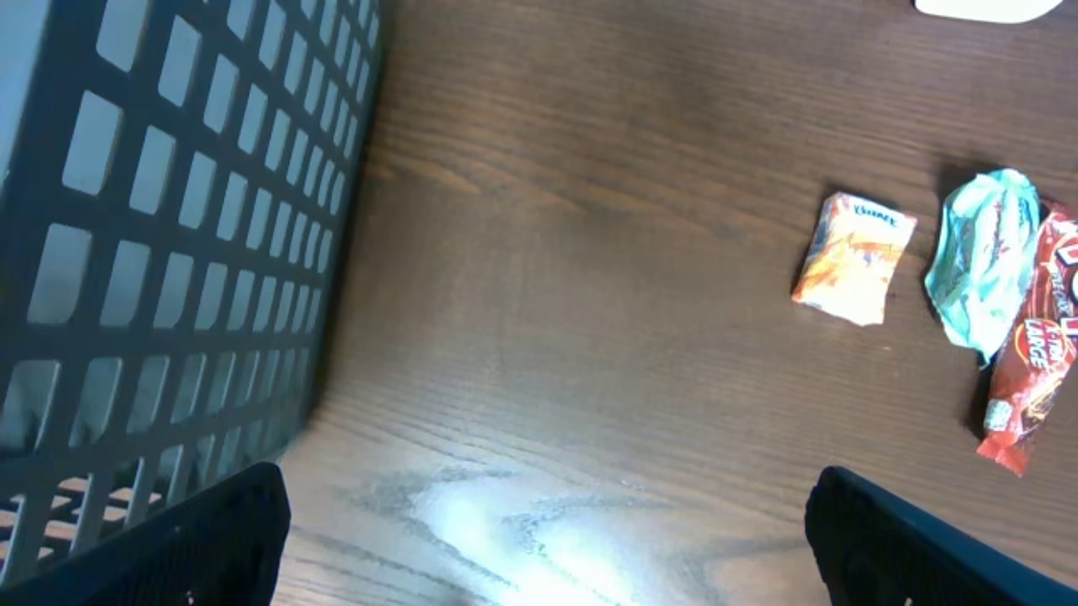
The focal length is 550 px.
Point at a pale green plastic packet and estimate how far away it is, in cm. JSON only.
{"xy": [979, 278], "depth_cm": 33.0}
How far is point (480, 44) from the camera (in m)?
0.392
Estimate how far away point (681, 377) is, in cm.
36.8
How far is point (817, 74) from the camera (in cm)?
38.1
